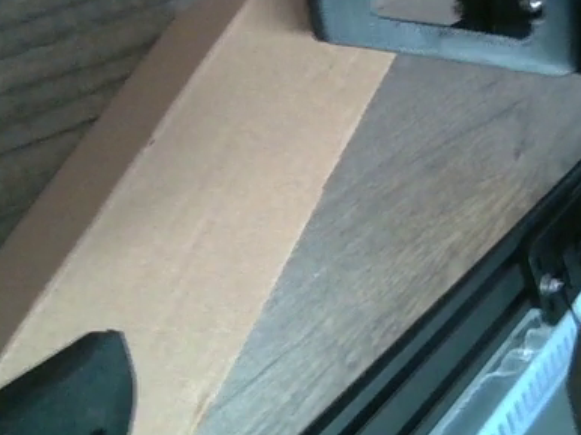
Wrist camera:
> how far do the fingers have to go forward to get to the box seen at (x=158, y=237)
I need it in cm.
5.4 centimetres.
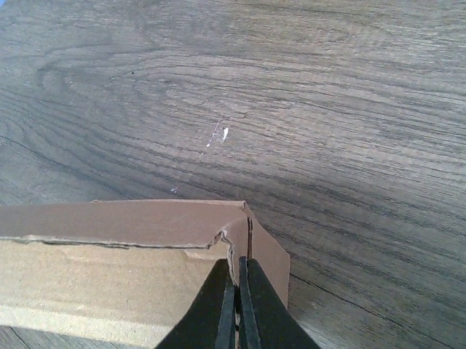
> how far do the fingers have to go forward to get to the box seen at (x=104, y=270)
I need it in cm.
1.3 centimetres.
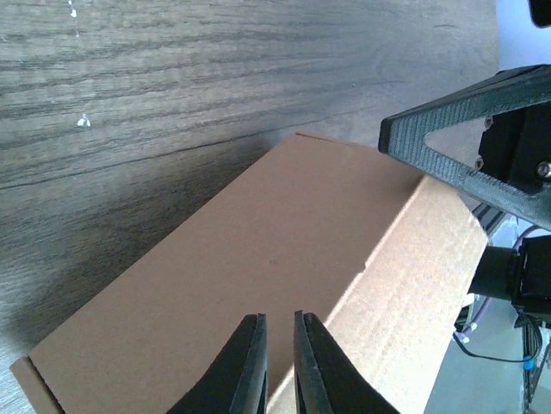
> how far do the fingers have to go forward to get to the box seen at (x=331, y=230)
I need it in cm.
4.9 centimetres.
